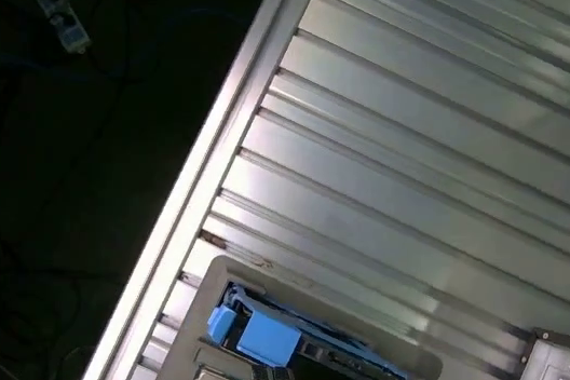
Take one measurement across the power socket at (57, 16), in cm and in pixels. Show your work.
True size ≈ 7.3 cm
Opposite edges: (49, 21), (72, 8)
Apparent size = sqrt((72 - 49)^2 + (21 - 8)^2) = 26 px
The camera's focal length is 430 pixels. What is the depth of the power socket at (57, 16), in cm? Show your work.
Depth = focal length * true size / apparent size = 430 * 7.3 / 26 = 120.7 cm
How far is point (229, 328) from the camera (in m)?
0.210
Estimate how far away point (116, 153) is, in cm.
119.8
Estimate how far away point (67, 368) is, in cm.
118.0
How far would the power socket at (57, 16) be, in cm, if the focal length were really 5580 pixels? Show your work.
Depth = focal length * true size / apparent size = 5580 * 7.3 / 26 = 1566.7 cm
